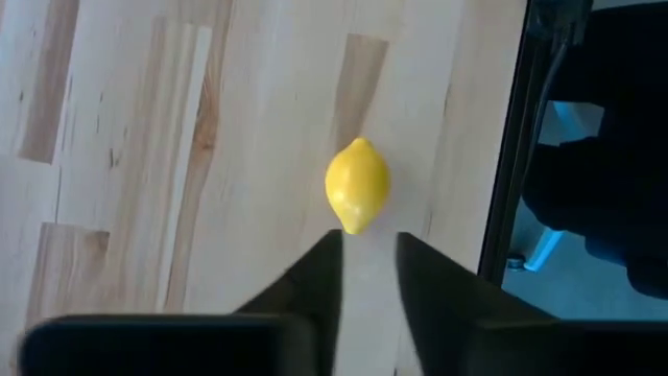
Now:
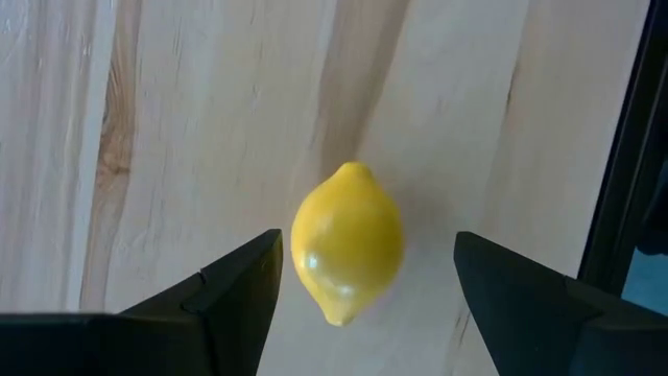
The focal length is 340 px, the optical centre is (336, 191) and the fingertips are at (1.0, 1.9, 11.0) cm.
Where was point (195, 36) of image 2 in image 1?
[257, 64]
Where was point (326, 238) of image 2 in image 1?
[346, 181]
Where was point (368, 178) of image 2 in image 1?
[369, 146]
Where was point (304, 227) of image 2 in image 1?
[333, 176]
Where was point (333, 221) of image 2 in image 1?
[350, 172]
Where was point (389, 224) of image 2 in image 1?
[382, 171]
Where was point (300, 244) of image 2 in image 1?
[330, 186]
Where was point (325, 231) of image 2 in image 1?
[345, 178]
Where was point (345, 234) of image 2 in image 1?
[357, 178]
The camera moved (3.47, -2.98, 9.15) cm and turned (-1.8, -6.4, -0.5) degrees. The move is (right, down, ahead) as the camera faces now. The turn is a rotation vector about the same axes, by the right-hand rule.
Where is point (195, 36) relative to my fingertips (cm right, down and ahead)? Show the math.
Match in image 1: (257, 64)
Lens distortion: small
Corrected for the turn = (257, 64) rotated by (1.8, 6.4, 0.5) degrees = (297, 54)
Parallax in x = 297 − 195 = 102 px
Pixels from centre = 297 − 336 = -39 px
Depth = (focal length × move right − pixels from centre × move ahead) ÷ parallax = (340 × 3.47 − (-39) × 9.15) ÷ 102 = (1179.8 − (-356.85)) ÷ 102 = 1536.65 ÷ 102 = 15.1 cm
Right of the camera = (x − centre x) × depth ÷ focal length = (195 − 336) × 15.1 ÷ 340 = -6.3 cm
Down from the camera = (y − centre y) × depth ÷ focal length = (36 − 191) × 15.1 ÷ 340 = -6.9 cm
Offset = (right, down, depth) − fingertips = (-6.3, -6.9, 15.1) − (1.0, 1.9, 11.0) = (-7.3, -8.8, 4.1) cm
Between the fingers? no
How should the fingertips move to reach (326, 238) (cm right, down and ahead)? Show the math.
Match in image 1: (346, 181)
Lens distortion: small
Corrected for the turn = (346, 181) rotated by (1.8, 6.4, 0.5) degrees = (384, 170)
Parallax in y = 170 − 238 = -68 px
Pixels from centre = 170 − 191 = -21 px
Depth = (focal length × move down − pixels from centre × move ahead) ÷ parallax = (340 × (-2.98) − (-21) × 9.15) ÷ (-68) = (-1013.2 − (-192.15)) ÷ (-68) = -821.05 ÷ (-68) = 12.1 cm
Right of the camera = (x − centre x) × depth ÷ focal length = (326 − 336) × 12.1 ÷ 340 = -0.4 cm
Down from the camera = (y − centre y) × depth ÷ focal length = (238 − 191) × 12.1 ÷ 340 = 1.7 cm
Offset = (right, down, depth) − fingertips = (-0.4, 1.7, 12.1) − (1.0, 1.9, 11.0) = (-1.4, -0.2, 1.1) cm
Between the fingers? maybe
